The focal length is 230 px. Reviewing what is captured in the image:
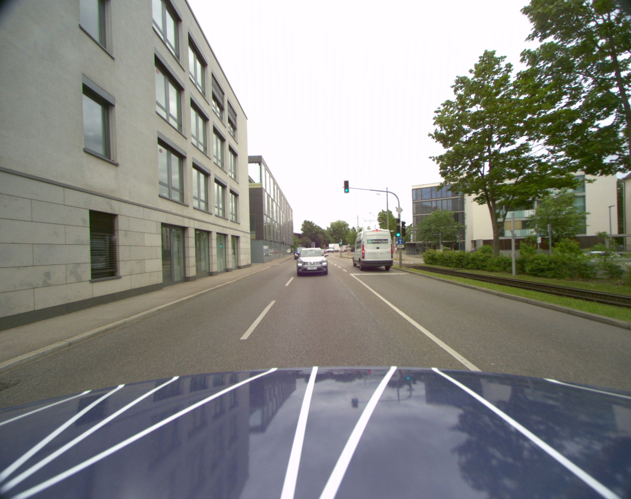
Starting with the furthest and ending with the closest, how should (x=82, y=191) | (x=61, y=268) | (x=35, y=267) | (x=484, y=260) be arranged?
(x=484, y=260)
(x=82, y=191)
(x=61, y=268)
(x=35, y=267)

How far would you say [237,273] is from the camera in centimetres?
1681

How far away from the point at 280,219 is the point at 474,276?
3280 centimetres

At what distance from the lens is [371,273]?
1519cm

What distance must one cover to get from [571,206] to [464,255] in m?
21.1

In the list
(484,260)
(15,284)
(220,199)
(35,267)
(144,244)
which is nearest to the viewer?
(15,284)

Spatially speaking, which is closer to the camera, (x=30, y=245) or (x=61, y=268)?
(x=30, y=245)

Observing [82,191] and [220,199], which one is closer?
[82,191]

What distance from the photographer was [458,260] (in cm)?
1647

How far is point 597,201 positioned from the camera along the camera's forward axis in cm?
2972

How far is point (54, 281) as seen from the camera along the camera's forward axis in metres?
5.67

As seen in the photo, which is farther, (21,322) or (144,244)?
(144,244)

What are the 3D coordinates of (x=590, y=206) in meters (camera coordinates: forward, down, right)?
(29.99, -5.49, 35.59)

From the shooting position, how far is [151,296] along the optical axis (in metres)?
8.84

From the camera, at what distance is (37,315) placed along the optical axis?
5.29 m

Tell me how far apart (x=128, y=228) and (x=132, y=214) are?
565 millimetres

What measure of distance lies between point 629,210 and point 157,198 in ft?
194

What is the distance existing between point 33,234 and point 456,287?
42.0ft

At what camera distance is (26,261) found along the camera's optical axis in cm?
513

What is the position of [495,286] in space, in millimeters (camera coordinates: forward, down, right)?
(9827, 1582, 7636)

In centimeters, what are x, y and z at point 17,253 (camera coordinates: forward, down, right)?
(498, 8, -637)

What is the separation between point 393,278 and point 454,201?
127ft

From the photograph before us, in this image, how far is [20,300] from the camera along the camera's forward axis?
5.00 m
